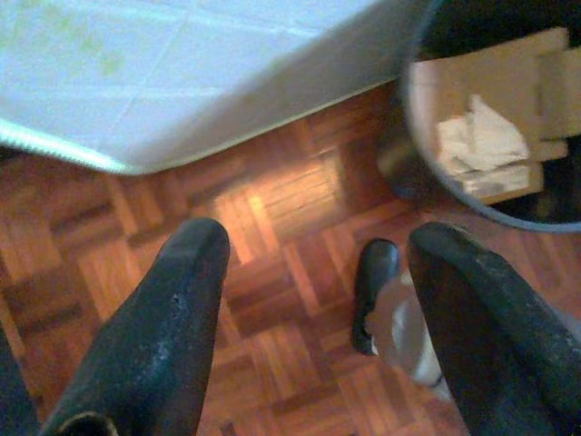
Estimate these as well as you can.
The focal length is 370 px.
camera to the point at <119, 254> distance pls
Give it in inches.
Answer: The camera is 25.0 inches from the point at <119, 254>.
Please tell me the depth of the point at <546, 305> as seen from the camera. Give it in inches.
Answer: I'd say 2.6 inches.
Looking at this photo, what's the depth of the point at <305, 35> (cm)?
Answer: I'd estimate 37.3 centimeters.
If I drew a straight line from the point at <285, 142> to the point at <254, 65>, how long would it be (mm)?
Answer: Looks like 236 millimeters.
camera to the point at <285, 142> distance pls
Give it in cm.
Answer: 62.6 centimeters or so.
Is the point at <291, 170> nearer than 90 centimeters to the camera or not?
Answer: yes
